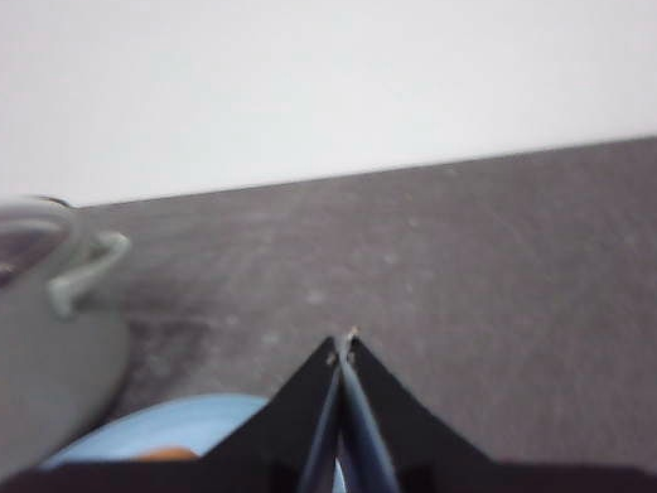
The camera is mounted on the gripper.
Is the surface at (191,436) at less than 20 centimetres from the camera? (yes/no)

No

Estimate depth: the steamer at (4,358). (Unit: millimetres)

~320 millimetres

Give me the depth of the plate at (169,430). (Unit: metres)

~0.364 metres

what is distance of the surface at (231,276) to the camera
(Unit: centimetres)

~58.1 centimetres

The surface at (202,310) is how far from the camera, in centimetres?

~52.9 centimetres

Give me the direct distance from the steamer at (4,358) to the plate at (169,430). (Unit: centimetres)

~10.5 centimetres

